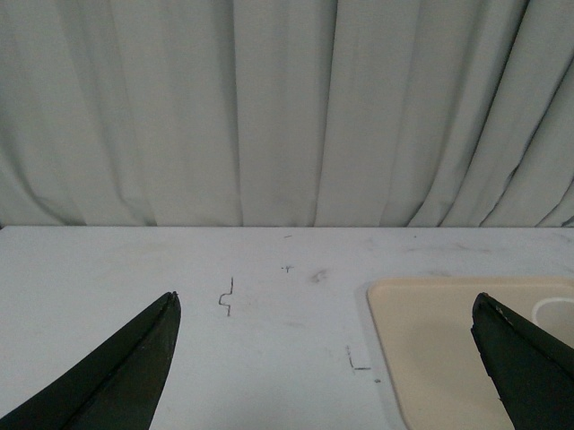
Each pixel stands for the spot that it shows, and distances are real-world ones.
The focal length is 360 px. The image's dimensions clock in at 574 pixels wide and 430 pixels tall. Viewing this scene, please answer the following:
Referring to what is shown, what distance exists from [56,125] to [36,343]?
27.7cm

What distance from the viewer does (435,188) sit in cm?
55.3

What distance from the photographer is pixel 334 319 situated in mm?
433

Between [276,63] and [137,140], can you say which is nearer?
[276,63]

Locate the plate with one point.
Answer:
(439, 350)

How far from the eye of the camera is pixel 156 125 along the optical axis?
1.559 ft

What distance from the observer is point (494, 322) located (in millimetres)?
90

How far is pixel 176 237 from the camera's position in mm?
573

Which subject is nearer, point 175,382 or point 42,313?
point 175,382

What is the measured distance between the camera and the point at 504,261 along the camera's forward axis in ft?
1.787

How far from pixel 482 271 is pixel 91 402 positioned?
1.841 ft

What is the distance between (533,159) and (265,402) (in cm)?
50.5

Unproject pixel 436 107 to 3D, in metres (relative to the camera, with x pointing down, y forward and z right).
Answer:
(-0.151, 0.480, 0.202)

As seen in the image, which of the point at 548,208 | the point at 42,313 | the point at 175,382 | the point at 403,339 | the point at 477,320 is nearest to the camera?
the point at 477,320

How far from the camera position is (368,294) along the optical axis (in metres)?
0.465

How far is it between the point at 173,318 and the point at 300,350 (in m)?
0.323

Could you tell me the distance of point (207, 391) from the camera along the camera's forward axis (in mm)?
350

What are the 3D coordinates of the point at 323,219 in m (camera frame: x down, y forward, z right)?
(0.000, 0.588, 0.060)
